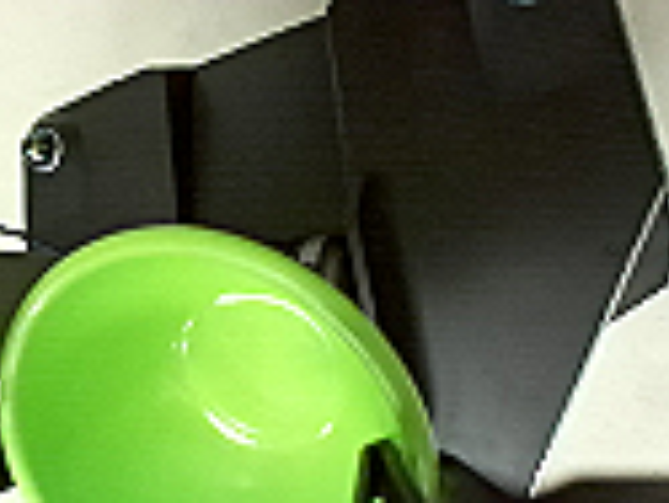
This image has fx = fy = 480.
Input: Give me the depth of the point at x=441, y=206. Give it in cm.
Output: 39 centimeters.
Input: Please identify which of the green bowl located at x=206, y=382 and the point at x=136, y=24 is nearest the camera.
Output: The green bowl located at x=206, y=382.
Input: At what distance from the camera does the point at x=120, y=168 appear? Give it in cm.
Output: 53 centimeters.
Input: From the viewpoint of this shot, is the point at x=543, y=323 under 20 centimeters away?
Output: No.
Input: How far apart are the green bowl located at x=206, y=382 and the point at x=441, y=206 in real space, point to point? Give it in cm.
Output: 27 centimeters.
